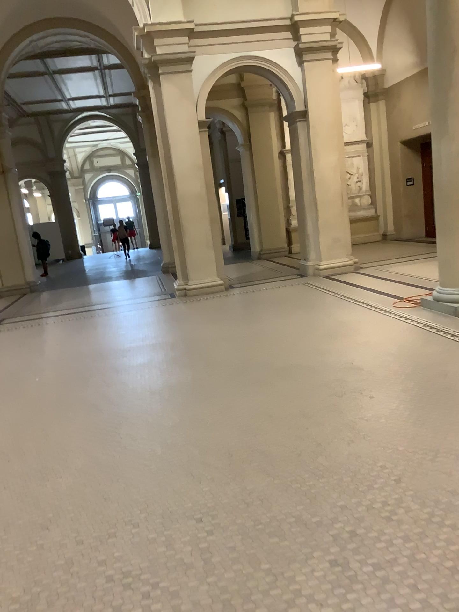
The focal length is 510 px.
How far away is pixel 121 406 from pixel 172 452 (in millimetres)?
1038

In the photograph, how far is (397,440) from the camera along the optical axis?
3.11m

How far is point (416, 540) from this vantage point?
223 cm

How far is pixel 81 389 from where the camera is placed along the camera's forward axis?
4688 mm

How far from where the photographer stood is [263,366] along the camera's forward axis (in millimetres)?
4801

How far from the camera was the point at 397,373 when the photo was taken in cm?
424

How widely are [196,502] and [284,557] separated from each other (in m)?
0.65

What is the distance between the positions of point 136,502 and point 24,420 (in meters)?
1.79

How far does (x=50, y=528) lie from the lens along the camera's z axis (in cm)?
265

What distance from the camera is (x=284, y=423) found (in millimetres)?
3531

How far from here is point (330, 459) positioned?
298cm

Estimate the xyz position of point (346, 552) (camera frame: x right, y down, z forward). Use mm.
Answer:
(510, 1092, 2199)

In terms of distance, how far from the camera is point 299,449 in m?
3.13

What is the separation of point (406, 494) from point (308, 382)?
1729 mm

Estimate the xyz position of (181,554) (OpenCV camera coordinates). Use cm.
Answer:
(-21, 116, 231)

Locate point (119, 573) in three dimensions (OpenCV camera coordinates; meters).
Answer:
(-0.48, 1.20, 2.23)

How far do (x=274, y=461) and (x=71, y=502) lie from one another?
46.5 inches
